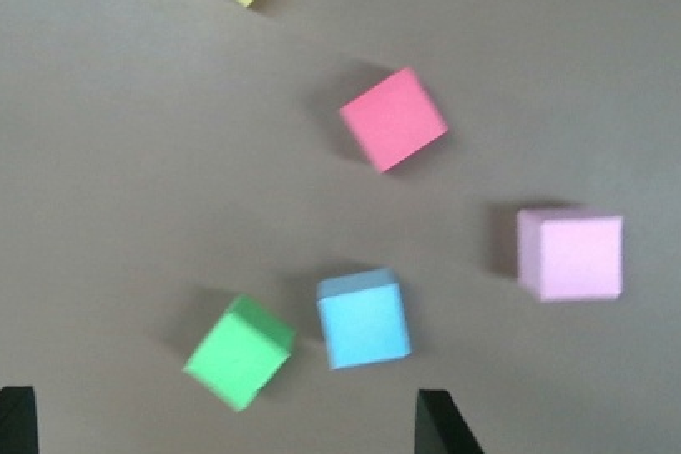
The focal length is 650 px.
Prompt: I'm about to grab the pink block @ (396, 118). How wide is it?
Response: 6.2 centimetres.

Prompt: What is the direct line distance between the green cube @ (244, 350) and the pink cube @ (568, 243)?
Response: 26.8 centimetres.

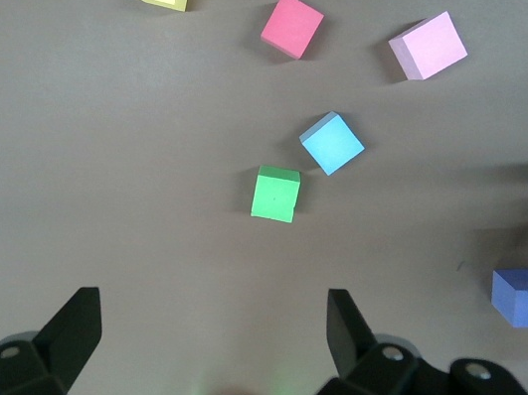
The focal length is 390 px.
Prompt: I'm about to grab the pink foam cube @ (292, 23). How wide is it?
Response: 5.8 centimetres.

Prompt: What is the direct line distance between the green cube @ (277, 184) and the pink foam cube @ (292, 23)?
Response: 21.3 centimetres.

